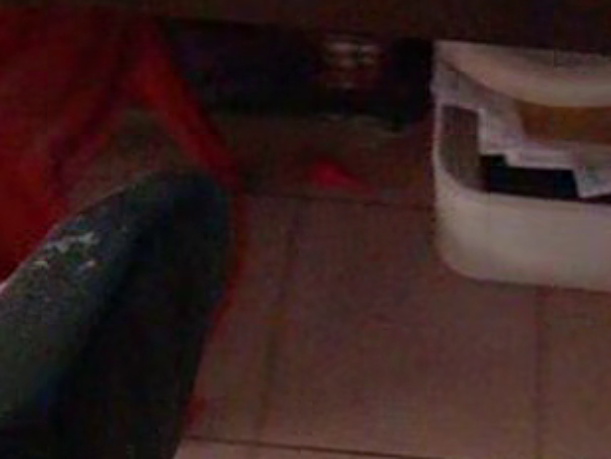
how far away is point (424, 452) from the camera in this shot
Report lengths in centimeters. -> 78.8 centimeters
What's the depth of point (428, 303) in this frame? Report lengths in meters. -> 0.844 meters
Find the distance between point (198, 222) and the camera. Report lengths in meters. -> 0.092 meters
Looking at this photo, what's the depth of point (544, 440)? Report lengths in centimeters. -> 77.7 centimeters
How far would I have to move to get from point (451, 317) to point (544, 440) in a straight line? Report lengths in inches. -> 6.0 inches
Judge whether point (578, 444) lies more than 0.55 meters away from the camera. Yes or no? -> Yes
